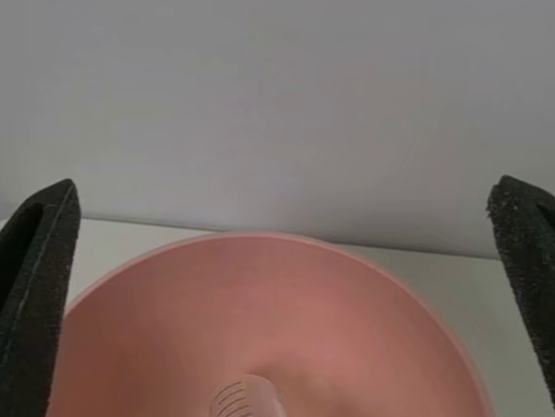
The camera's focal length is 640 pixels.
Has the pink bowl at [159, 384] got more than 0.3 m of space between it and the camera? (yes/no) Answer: no
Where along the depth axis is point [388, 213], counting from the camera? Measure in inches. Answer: 12.9 in
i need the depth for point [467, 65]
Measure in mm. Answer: 259 mm
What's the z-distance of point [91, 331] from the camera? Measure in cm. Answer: 23.0 cm
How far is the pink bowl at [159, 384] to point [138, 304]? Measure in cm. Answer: 3.9 cm
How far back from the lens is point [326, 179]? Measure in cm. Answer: 31.5 cm
